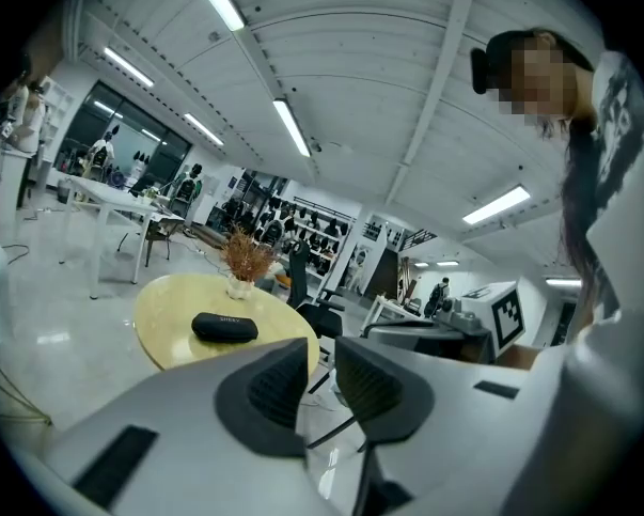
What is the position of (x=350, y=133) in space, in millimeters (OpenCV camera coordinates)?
(442, -1904, 2078)

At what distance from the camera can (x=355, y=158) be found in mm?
2653

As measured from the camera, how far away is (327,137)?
93.20 inches

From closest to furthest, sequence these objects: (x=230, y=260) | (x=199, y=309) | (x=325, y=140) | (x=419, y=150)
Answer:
(x=199, y=309), (x=230, y=260), (x=419, y=150), (x=325, y=140)

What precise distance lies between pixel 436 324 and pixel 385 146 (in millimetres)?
2692

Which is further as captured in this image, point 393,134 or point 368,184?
point 368,184

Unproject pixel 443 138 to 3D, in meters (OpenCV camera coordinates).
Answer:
(1.441, -1.420, 1.377)

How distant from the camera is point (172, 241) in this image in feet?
8.302

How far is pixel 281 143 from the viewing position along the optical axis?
3018mm

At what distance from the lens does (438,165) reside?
1806mm

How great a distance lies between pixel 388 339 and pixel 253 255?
0.494m

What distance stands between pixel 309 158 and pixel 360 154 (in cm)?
118.3

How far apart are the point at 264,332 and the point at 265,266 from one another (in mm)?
233

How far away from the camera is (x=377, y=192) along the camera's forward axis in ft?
11.340

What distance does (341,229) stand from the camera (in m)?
3.168

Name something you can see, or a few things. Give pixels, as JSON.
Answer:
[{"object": "glasses case", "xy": [224, 326]}]

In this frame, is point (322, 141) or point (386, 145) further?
point (322, 141)

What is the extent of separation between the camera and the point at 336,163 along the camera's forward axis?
306.1cm
